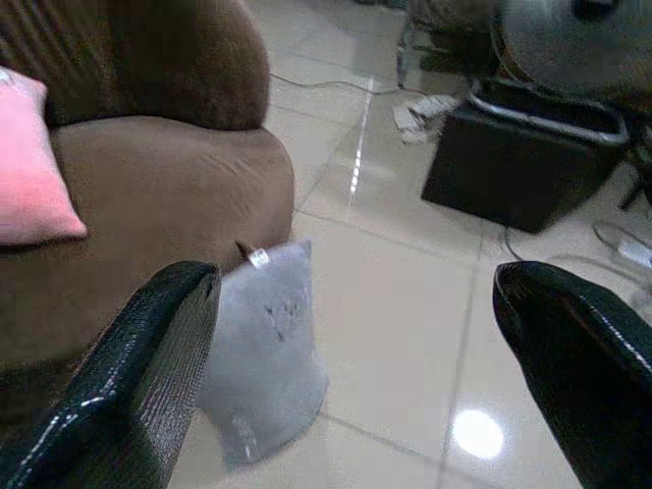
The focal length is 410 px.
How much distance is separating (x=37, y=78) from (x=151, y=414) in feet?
3.047

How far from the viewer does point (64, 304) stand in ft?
1.732

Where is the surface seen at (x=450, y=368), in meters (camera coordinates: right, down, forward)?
(0.282, 0.283, 0.923)

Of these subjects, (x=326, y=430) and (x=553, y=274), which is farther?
(x=326, y=430)

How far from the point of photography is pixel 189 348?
0.079 meters

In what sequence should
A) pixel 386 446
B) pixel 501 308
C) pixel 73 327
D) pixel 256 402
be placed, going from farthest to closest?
pixel 386 446 → pixel 256 402 → pixel 73 327 → pixel 501 308

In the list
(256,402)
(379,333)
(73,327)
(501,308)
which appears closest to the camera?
(501,308)

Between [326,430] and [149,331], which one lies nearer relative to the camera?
[149,331]

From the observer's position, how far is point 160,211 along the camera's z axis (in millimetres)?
645

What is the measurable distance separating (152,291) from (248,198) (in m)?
0.644

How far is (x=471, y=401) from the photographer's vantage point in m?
0.875

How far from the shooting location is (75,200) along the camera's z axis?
640 millimetres

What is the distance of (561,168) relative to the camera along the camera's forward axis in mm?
1075

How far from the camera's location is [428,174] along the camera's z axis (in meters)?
1.261

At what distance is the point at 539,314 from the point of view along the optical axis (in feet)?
0.271

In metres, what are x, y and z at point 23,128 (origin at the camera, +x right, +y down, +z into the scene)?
(-0.422, -0.159, 0.583)

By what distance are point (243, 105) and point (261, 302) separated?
1.459ft

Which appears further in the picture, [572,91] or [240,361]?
[572,91]

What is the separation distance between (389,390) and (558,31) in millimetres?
906

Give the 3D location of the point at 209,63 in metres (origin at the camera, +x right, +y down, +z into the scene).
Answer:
(-0.218, -0.337, 0.783)

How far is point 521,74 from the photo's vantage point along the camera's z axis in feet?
3.588

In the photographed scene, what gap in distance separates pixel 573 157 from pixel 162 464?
119.8cm

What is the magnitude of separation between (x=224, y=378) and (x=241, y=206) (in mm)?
278
